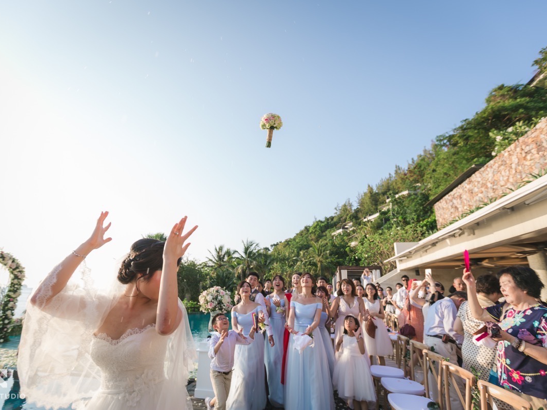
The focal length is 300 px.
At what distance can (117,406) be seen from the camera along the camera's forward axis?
1.68 meters

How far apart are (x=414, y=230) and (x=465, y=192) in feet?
43.7

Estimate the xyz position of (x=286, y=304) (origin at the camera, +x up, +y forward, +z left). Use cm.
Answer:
(-202, 600, -26)

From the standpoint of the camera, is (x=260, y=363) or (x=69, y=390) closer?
(x=69, y=390)

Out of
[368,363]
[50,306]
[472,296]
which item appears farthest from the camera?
[368,363]

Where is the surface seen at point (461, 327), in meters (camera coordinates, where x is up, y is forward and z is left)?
(-1.73, 4.24, -2.65)

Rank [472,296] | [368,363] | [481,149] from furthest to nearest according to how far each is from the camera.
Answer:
[481,149]
[368,363]
[472,296]

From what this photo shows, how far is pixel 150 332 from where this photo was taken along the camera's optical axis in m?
1.72

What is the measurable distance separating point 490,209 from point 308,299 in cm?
463

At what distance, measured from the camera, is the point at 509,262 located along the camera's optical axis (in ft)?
44.5

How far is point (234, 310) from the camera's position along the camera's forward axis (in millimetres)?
5235

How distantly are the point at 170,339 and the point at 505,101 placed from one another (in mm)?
26265

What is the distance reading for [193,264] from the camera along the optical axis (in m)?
35.2

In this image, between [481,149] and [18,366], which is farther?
[481,149]

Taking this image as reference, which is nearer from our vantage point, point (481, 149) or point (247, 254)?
point (481, 149)

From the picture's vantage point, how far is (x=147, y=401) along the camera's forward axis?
173 centimetres

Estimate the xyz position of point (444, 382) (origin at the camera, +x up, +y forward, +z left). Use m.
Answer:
(-1.86, 3.14, -1.78)

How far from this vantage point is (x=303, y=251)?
4506cm

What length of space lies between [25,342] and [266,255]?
1488 inches

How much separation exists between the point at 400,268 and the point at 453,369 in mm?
16402

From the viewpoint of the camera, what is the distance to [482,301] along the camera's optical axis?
356 centimetres

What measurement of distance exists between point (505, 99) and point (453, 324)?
23832mm

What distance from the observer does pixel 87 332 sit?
1.81 metres
